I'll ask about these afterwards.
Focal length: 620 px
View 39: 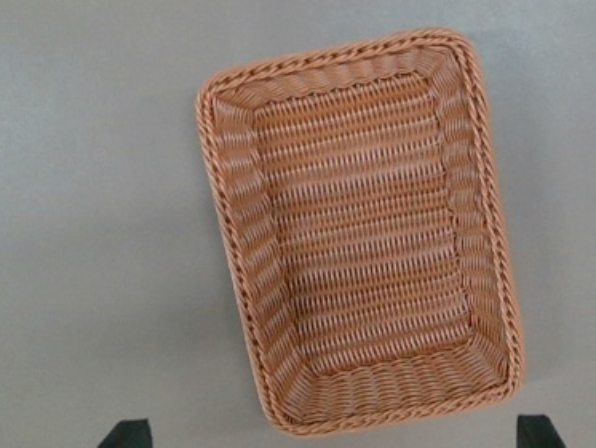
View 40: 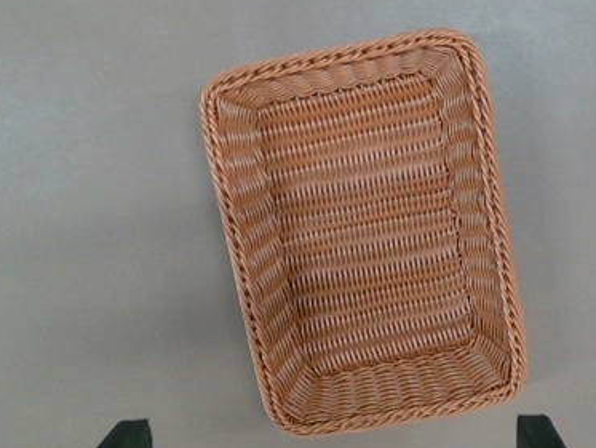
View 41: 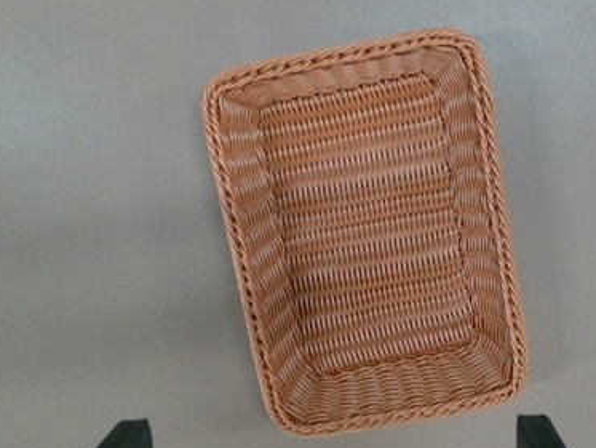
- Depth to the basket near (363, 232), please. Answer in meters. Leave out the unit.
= 0.598
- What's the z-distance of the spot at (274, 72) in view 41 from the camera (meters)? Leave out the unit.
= 0.526
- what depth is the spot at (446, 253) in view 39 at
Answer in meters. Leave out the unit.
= 0.591
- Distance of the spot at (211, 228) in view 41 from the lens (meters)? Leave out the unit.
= 0.622
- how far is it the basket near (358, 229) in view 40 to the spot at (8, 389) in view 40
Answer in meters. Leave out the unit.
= 0.403
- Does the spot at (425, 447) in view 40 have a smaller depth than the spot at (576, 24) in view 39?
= no
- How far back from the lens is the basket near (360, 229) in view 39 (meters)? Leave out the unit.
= 0.597
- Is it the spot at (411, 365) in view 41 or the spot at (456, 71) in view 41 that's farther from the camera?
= spot at (411, 365) in view 41
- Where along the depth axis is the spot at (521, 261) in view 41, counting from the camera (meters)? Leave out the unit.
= 0.583
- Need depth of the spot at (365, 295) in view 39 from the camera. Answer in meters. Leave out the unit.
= 0.610
